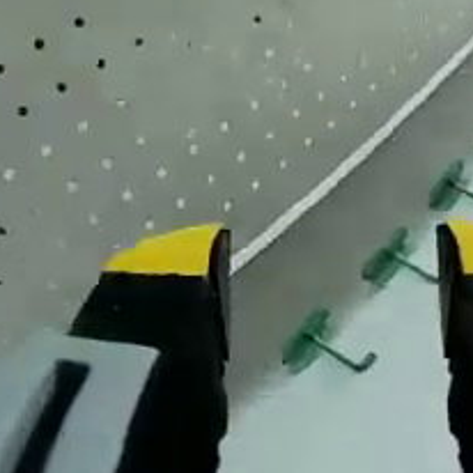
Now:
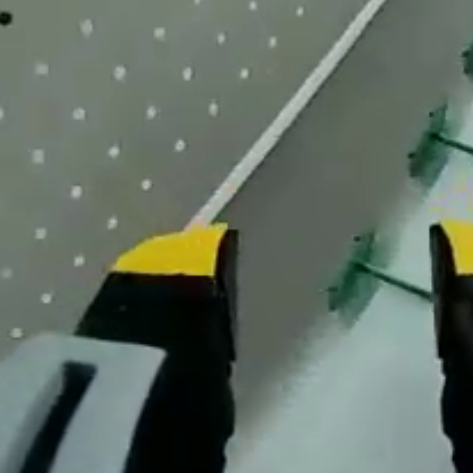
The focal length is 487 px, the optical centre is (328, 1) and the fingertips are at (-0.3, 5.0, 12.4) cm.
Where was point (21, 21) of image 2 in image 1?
[73, 92]
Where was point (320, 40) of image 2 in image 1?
[320, 163]
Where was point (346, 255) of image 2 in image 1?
[298, 325]
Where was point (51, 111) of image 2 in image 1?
[86, 157]
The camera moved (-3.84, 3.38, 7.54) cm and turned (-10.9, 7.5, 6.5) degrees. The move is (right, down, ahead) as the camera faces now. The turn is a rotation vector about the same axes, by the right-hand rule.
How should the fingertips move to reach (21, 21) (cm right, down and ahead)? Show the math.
Same point in image 1: (73, 92)
Lens distortion: too large to triangulate
Depth by eye ≈ 15.7 cm
Right of the camera ≈ -11.5 cm
Down from the camera ≈ 0.8 cm
Offset = (right, down, depth) - fingertips = (-11.5, 0.8, 15.7) - (-0.3, 5.0, 12.4) = (-11.2, -4.2, 3.3) cm
Between the fingers? no
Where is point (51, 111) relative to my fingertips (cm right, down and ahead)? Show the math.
Same point in image 1: (86, 157)
Lens distortion: too large to triangulate
Depth by eye ≈ 16.9 cm
Right of the camera ≈ -11.1 cm
Down from the camera ≈ 4.4 cm
Offset = (right, down, depth) - fingertips = (-11.1, 4.4, 16.9) - (-0.3, 5.0, 12.4) = (-10.8, -0.6, 4.5) cm
Between the fingers? no
